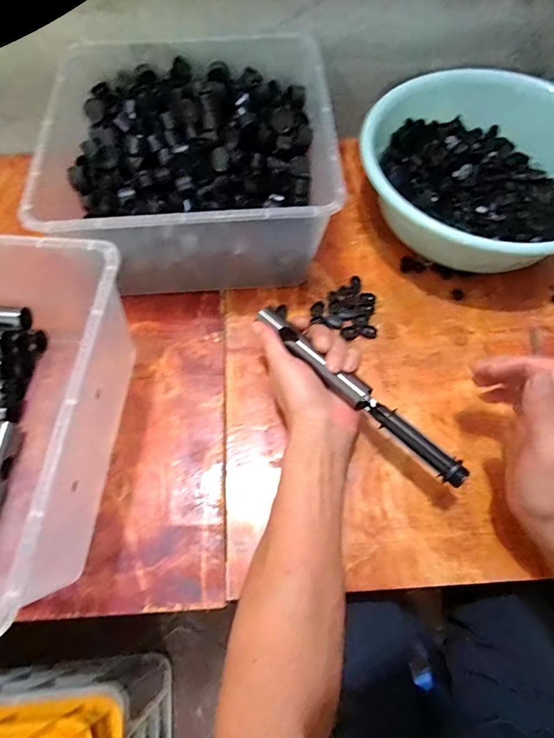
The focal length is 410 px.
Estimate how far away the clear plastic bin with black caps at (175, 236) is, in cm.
48.8
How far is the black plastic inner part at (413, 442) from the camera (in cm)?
36.1
